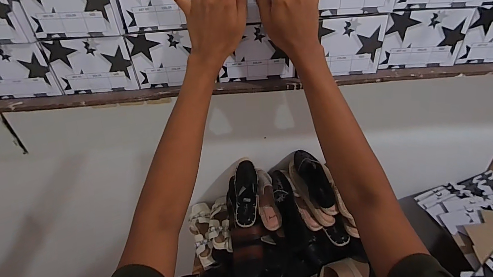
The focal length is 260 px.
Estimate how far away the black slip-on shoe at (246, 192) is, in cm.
90.3
